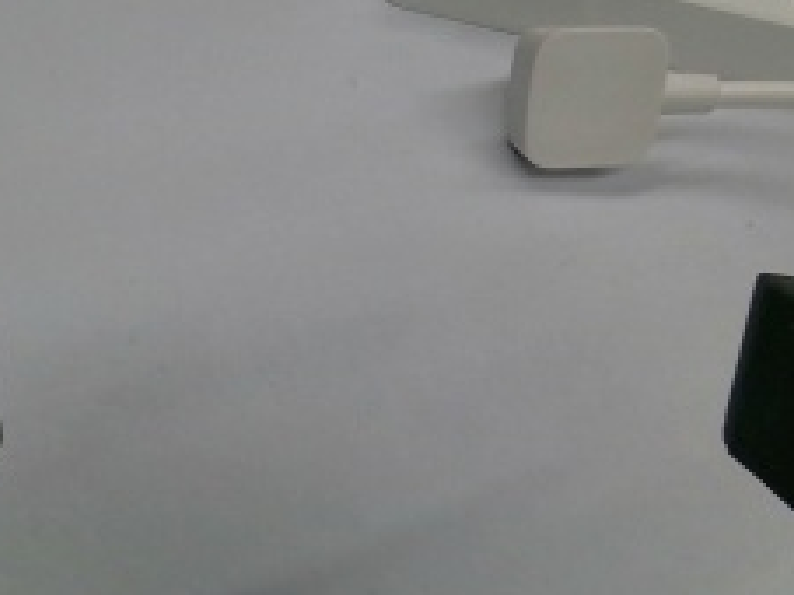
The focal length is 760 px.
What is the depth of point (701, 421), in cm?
17.5
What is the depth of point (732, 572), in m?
0.16
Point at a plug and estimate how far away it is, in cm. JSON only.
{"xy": [585, 85], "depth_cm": 19.3}
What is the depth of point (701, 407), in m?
0.18
